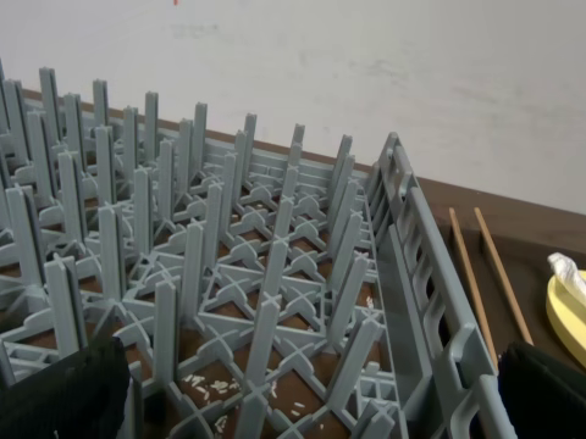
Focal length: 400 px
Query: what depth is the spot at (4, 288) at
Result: about 28 cm
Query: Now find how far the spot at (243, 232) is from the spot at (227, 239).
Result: about 3 cm
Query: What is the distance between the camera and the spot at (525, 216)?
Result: about 57 cm
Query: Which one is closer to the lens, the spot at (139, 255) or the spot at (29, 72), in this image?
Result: the spot at (139, 255)
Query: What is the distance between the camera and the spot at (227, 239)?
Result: about 37 cm
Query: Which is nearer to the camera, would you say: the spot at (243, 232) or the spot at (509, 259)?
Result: the spot at (243, 232)
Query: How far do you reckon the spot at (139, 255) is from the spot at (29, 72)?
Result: about 43 cm
